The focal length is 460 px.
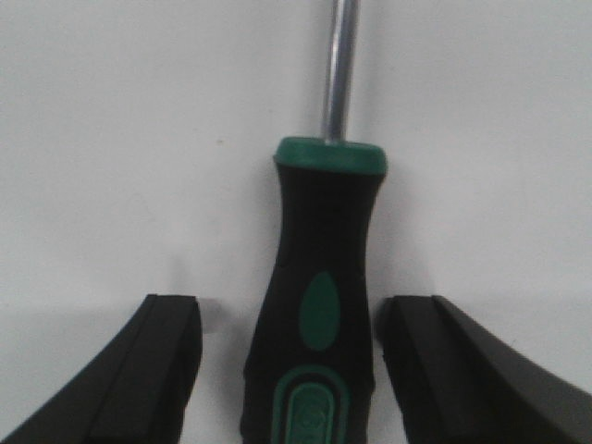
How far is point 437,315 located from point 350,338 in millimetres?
23

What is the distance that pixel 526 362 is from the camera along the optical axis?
0.085 m

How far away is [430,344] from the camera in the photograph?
103 mm

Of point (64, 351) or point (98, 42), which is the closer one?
point (98, 42)

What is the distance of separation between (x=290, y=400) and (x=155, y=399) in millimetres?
43

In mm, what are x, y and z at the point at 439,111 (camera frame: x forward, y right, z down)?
(119, 38, -25)

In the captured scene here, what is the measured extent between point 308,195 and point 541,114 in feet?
0.210

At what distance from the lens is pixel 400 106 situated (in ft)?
0.393

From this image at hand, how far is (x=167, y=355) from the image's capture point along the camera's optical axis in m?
0.089

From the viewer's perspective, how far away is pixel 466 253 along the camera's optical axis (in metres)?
0.128

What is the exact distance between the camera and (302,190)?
10.9cm

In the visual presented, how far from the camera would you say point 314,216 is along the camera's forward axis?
0.109 m

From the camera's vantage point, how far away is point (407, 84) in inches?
4.66

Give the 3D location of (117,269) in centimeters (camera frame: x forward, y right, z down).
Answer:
(13.6, -5.2, 1.9)

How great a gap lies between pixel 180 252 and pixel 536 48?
10.8 centimetres

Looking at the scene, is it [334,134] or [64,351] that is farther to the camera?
[64,351]

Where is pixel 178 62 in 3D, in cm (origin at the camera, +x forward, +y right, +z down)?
(12.1, -3.0, -3.8)

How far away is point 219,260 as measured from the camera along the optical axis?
0.133m

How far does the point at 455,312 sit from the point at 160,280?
0.082 m

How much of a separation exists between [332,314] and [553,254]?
6.5 centimetres
